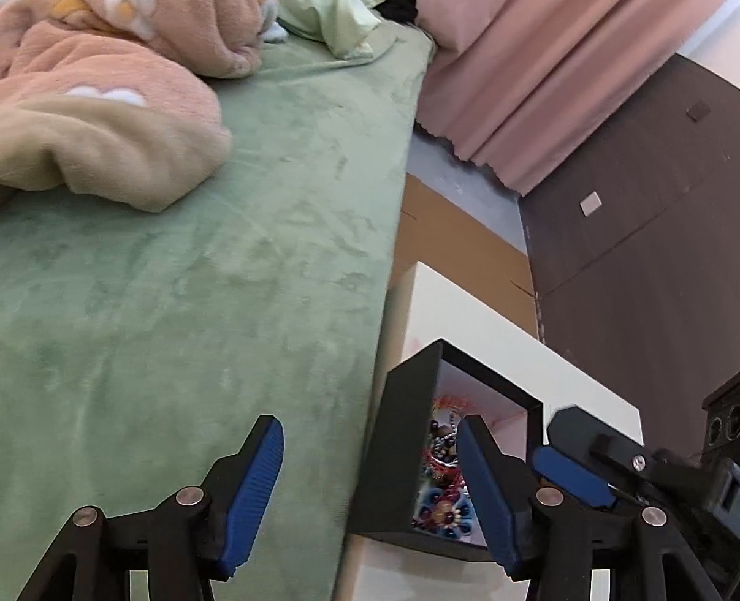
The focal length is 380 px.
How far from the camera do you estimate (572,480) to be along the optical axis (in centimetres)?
16.9

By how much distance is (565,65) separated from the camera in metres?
1.14

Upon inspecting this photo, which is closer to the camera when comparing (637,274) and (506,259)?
(637,274)

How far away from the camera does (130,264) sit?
0.20 meters

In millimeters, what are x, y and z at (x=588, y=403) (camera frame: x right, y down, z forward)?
(268, 122, 393)

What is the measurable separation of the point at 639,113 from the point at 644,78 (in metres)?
0.19

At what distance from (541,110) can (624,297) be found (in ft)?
2.86

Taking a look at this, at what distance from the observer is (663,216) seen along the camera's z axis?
91.1cm

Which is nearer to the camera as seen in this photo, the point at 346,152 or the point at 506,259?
the point at 346,152

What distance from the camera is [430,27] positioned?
3.511 feet

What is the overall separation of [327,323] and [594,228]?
129.8 cm

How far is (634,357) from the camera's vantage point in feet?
2.75

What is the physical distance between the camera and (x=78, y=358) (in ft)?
0.52

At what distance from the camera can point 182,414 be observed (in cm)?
17.9

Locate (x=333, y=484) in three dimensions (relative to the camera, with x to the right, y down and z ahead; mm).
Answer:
(-22, 109, 205)

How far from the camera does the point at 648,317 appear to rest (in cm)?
84.5

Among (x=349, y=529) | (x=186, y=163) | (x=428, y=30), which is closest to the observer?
(x=349, y=529)

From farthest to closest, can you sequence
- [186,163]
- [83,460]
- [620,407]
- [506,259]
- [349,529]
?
[506,259]
[620,407]
[186,163]
[349,529]
[83,460]

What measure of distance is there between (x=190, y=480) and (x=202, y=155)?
206 mm

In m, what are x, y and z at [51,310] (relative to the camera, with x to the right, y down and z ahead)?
(-0.183, 0.002, 0.160)

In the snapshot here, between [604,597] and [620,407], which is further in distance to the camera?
[620,407]

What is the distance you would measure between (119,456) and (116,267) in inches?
4.50

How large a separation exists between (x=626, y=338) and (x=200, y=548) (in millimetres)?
1134
